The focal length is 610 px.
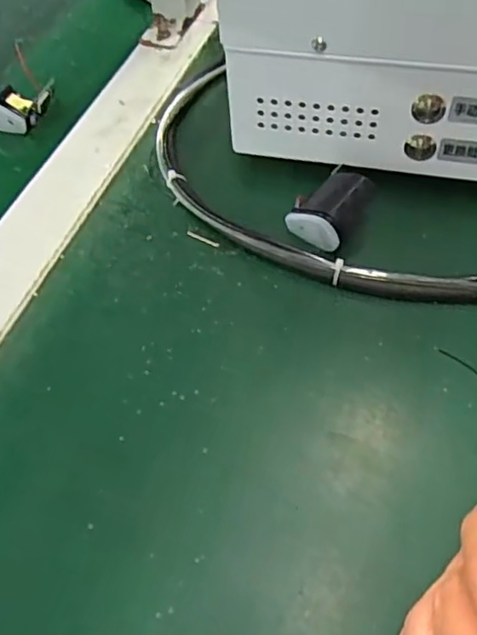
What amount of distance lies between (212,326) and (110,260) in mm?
79

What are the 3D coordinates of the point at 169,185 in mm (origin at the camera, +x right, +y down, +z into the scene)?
(-43, -82, 379)

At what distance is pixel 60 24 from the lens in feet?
1.792

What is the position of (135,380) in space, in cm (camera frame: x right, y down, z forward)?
(-5.1, 3.1, 30.2)

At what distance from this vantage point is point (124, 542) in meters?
0.252

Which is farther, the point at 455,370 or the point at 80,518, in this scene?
the point at 455,370

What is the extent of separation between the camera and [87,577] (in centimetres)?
24.5

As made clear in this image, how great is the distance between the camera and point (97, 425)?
0.942 ft

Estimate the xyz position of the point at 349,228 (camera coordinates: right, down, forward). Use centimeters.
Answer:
(6.5, -5.2, 35.6)

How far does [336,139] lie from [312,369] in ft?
0.466

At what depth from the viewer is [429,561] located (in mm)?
240

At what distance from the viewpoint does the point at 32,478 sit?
272mm

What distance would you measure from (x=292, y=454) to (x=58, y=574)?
110mm

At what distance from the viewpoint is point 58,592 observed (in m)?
0.243

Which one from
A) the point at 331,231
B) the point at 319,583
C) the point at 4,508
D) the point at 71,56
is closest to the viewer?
the point at 319,583

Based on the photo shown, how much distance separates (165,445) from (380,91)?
0.215 m

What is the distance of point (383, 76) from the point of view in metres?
0.317

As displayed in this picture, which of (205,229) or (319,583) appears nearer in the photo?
(319,583)

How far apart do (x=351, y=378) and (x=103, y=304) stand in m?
0.138

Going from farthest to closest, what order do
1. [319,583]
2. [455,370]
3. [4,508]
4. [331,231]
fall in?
[331,231], [455,370], [4,508], [319,583]

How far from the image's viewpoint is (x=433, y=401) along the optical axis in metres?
0.284

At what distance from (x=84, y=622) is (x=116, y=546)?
30mm
